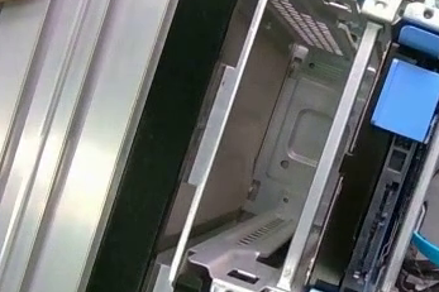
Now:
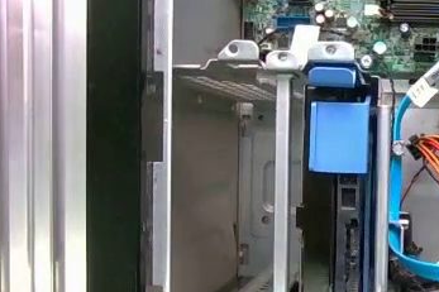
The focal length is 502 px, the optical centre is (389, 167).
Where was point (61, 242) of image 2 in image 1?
[79, 124]
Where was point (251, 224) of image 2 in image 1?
[269, 163]
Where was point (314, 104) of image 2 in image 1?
[395, 60]
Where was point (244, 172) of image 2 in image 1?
[279, 112]
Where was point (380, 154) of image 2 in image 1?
out of view
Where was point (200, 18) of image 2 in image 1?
out of view
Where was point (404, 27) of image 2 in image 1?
out of view
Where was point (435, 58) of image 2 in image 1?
out of view
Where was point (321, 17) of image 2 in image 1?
out of view
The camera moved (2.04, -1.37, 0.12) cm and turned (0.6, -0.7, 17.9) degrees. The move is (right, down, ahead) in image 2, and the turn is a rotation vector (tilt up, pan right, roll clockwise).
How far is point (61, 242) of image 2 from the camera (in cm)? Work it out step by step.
Same point in image 1: (79, 124)
Lens distortion: too large to triangulate
Depth by eye ≈ 35.4 cm
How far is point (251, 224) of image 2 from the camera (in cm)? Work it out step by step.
Same point in image 1: (269, 163)
Lens distortion: small
Corrected for the turn = (269, 163) rotated by (-0.6, 0.7, -17.9) degrees = (281, 204)
Disparity in x = 281 - 251 = 30 px
Pixels from centre = 281 - 389 = -108 px
Depth = (focal length · move right - pixels from centre · move ahead) / disparity = (502 · 2.04 - (-108) · 0.12) / 30 = (1024.08 - (-12.96)) / 30 = 1037.04 / 30 = 34.6 cm
